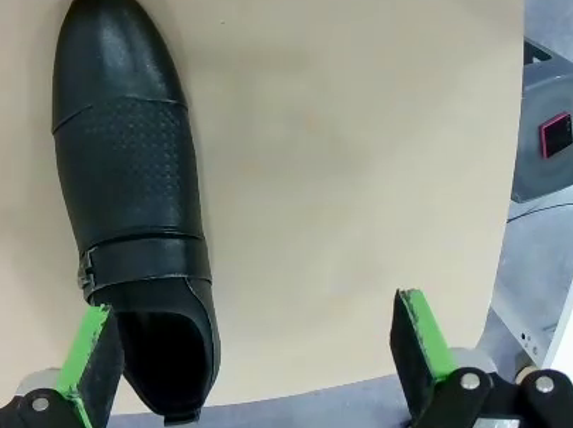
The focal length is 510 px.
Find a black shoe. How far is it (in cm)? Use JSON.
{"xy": [119, 105], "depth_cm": 27.5}
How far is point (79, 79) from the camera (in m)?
0.276
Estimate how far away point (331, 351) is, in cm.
41.1
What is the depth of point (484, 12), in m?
0.315
